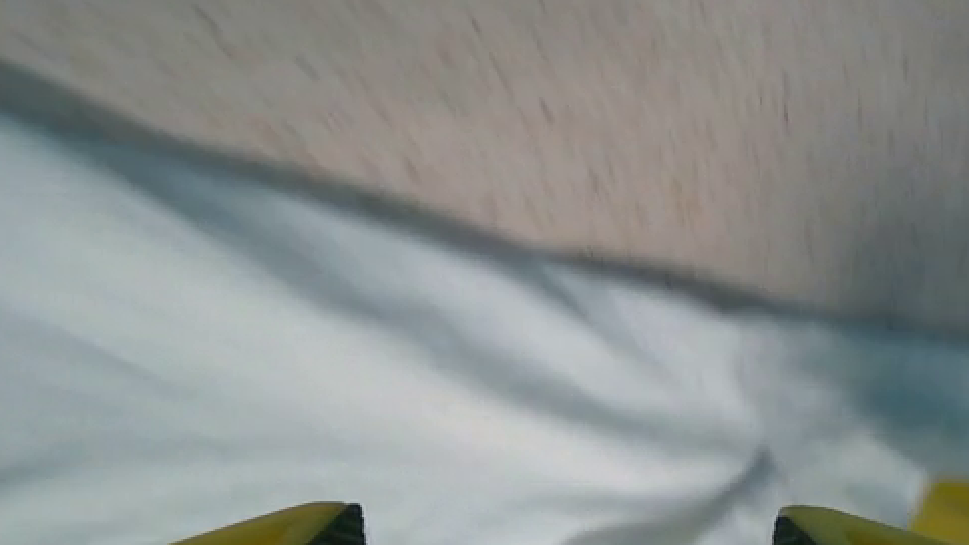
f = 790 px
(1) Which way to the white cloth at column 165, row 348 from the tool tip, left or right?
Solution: left
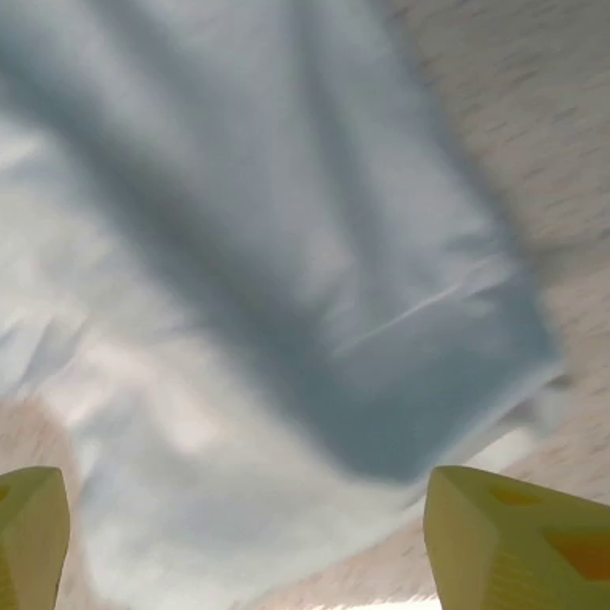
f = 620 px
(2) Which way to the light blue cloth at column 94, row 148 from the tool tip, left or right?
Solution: left
